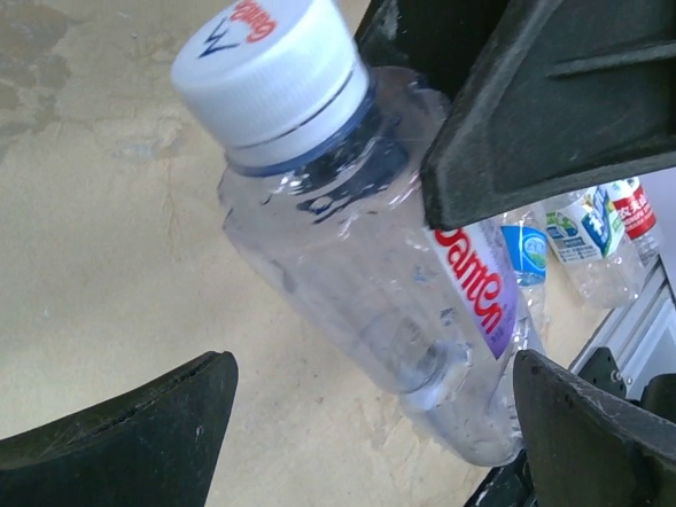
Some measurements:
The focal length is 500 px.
If a cloth is pulled across the picture starting from the right edge, which gets covered first: the bottle at (595, 249) or the white cap at (270, 77)?
The bottle.
Suppose someone exchanges the positions of the bottle at (595, 249) and the white cap at (270, 77); where would the bottle at (595, 249) sit relative to the white cap at (270, 77) in the photo, left or right?
Left.
Which of the bottle at (595, 249) or the white cap at (270, 77) would a ball rolled straight from the camera at constant speed hit first, if aimed at each in turn?
The white cap.
